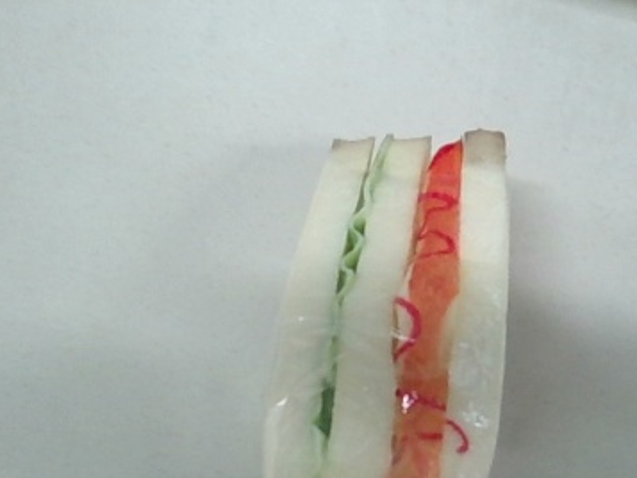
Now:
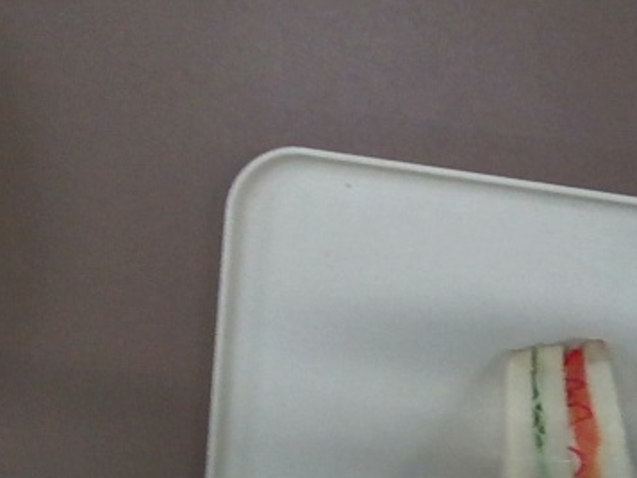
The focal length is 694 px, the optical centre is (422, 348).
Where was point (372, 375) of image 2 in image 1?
[142, 220]
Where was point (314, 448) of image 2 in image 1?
[58, 328]
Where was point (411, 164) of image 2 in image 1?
out of view
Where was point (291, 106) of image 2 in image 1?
out of view
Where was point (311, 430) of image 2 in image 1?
[52, 301]
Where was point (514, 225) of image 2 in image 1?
out of view
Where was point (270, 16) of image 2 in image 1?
out of view
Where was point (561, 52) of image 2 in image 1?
out of view
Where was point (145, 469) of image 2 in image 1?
out of view
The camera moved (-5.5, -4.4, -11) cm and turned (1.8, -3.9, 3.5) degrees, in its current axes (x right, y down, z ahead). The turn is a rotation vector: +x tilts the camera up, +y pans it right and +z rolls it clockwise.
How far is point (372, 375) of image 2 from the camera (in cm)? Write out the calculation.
Match in image 1: (142, 220)
Lens distortion: small
Without the rotation = (142, 220) rotated by (-1.8, 3.9, -3.5) degrees = (190, 261)
Shift in x = 190 - 372 = -182 px
Pixels from centre = 190 - 422 = -232 px
Depth = (focal length · move right - pixels from centre · move ahead) / shift = (694 · (-5.5) - (-232) · (-11)) / (-182) = (-3817 - 2552) / (-182) = -6369 / (-182) = 35.0 cm
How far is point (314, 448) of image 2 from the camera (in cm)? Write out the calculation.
Match in image 1: (58, 328)
Lens distortion: small
Without the rotation = (58, 328) rotated by (-1.8, 3.9, -3.5) degrees = (116, 370)
Shift in x = 116 - 314 = -198 px
Pixels from centre = 116 - 422 = -306 px
Depth = (focal length · move right - pixels from centre · move ahead) / shift = (694 · (-5.5) - (-306) · (-11)) / (-198) = (-3817 - 3366) / (-198) = -7183 / (-198) = 36.3 cm
